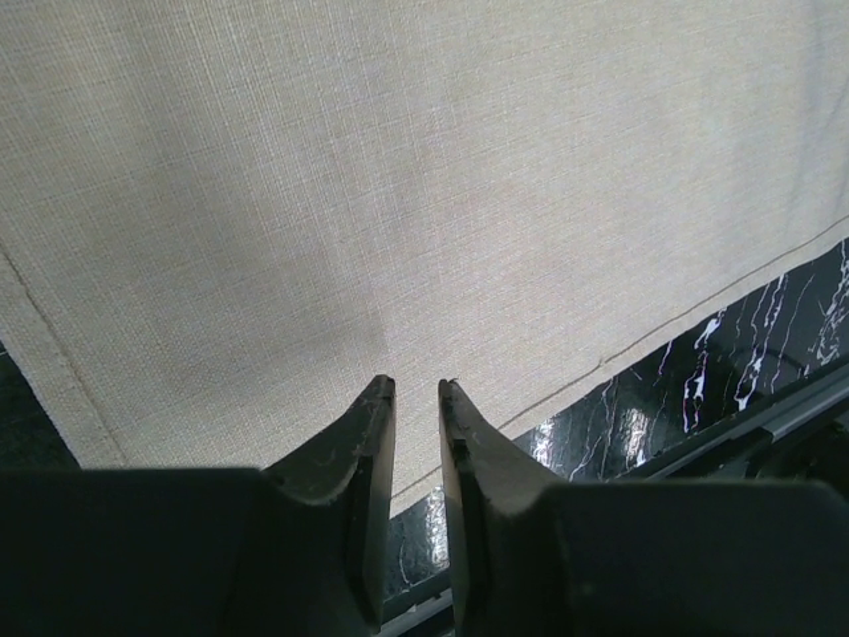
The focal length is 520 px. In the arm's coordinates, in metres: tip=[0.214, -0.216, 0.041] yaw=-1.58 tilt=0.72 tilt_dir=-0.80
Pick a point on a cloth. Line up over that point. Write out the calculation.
Cloth: at (272, 205)
Where the gripper would land: (369, 349)
Error right in the picture: about -0.027 m
Error up in the picture: about 0.051 m
Picture right, in the arm's axes = (cos(yaw), sin(yaw)) = (cos(-1.58), sin(-1.58)) = (-0.009, -1.000)
Picture up, in the arm's axes = (-sin(yaw), cos(yaw)) = (1.000, -0.009)
Move = error right * picture right + error up * picture up = -0.027 * (-0.009, -1.000) + 0.051 * (1.000, -0.009) = (0.051, 0.027) m
Target = tip + move = (0.214, -0.216) + (0.051, 0.027) = (0.265, -0.189) m
Distance to move = sqrt(0.051^2 + 0.027^2) = 0.058 m
Lined up before the move (within 0.02 m)? 0.058 >= 0.02, so no
